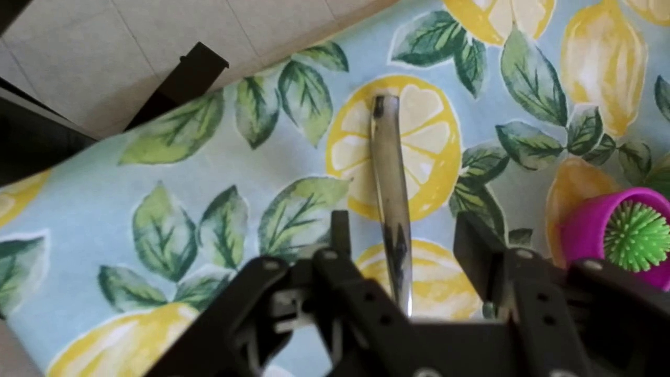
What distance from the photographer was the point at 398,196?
0.619 ft

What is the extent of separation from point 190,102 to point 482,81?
6.09 inches

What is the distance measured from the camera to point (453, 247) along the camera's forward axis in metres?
0.207

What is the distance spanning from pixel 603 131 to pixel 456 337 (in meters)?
0.209

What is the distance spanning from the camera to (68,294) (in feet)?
0.518

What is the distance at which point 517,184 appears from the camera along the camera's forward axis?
21.8cm

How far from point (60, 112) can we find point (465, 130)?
2.970ft

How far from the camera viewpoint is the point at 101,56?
33.13 inches

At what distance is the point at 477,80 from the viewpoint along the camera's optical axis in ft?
0.697

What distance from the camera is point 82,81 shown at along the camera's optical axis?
83.2 cm

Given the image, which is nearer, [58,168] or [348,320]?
[348,320]

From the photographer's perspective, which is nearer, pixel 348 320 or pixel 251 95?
pixel 348 320

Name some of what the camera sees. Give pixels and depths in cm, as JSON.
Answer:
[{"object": "spoon", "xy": [390, 183], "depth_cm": 19.0}, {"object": "magenta cup", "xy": [586, 224], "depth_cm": 20.3}]

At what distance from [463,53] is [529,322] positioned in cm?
16.5

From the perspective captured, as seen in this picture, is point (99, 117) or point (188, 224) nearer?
point (188, 224)

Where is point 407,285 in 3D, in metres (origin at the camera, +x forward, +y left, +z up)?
(0.186, -0.034, -0.047)

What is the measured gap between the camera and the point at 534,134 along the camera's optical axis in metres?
0.220

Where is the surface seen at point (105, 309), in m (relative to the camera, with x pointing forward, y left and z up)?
(0.161, 0.097, -0.050)
